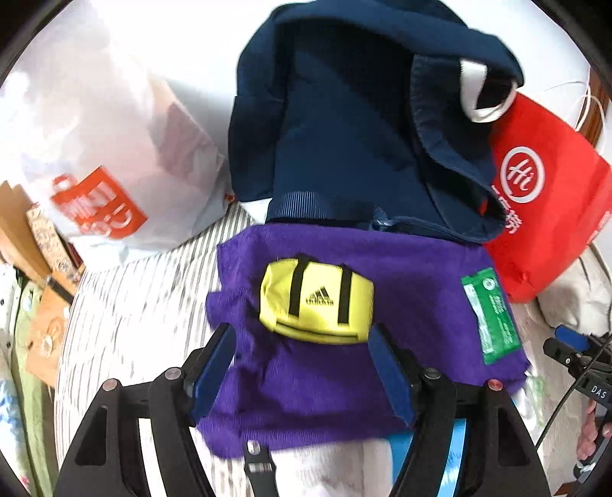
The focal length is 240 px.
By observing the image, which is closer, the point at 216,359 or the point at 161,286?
the point at 216,359

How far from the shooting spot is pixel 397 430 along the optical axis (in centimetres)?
13.7

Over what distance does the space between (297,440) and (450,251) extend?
0.919ft

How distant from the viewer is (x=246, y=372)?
16.7 centimetres

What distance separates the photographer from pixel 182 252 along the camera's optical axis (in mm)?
268

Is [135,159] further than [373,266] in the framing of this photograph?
No

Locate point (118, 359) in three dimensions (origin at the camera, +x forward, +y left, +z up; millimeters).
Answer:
(180, 198, -101)

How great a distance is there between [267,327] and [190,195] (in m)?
0.162

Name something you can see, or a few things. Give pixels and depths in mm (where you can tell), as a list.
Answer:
- green packet (491, 315): 227 mm
- folded purple towel (413, 278): 266 mm
- striped sheet (149, 306): 222 mm
- white plastic bag (100, 152)
- navy garment (344, 126): 248 mm

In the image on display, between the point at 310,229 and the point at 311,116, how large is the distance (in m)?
0.142

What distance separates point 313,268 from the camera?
9.09 inches

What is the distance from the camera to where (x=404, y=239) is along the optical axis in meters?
0.262

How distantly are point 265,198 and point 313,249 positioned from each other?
3.28 inches

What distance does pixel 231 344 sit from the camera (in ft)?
0.342

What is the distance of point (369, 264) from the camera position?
0.878 feet

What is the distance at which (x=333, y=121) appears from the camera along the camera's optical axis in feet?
0.802

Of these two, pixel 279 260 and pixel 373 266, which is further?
pixel 373 266

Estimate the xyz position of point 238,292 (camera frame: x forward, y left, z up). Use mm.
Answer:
(200, 56, -24)
